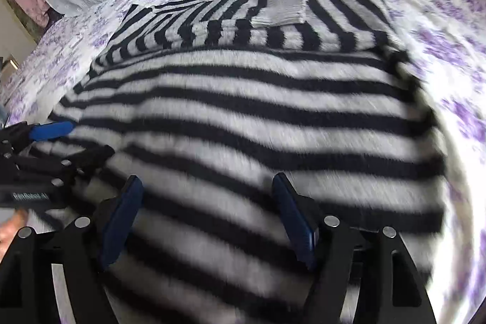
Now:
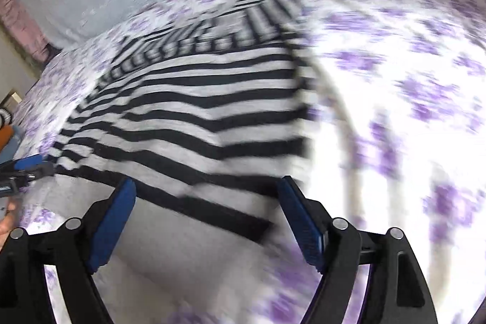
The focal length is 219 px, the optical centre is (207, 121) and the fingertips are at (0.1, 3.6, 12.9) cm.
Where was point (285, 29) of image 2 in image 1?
[390, 41]
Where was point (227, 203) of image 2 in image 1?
out of view
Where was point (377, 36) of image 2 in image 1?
[478, 81]
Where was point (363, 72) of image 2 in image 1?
[479, 145]
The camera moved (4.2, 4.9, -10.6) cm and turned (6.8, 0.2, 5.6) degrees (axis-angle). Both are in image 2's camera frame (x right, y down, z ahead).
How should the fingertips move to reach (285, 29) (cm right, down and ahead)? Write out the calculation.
In image 1: (390, 41)
Lens distortion: too large to triangulate
Estimated depth ≈ 24.1 cm
Right of the camera ≈ 9.6 cm
Down from the camera ≈ -11.4 cm
From the fingertips = (right, down, depth) - fingertips = (9.6, -11.4, 24.1) - (0.1, 3.6, 12.9) = (9.5, -15.0, 11.2) cm
Would the fingertips close on that exact spot? no
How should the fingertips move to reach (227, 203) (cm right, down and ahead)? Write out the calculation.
In image 1: out of view, so can't triangulate
Estimated depth ≈ 13.3 cm
Right of the camera ≈ 1.3 cm
Down from the camera ≈ 5.3 cm
From the fingertips = (right, down, depth) - fingertips = (1.3, 5.3, 13.3) - (0.1, 3.6, 12.9) = (1.2, 1.7, 0.4) cm
Would the fingertips close on that exact spot? maybe
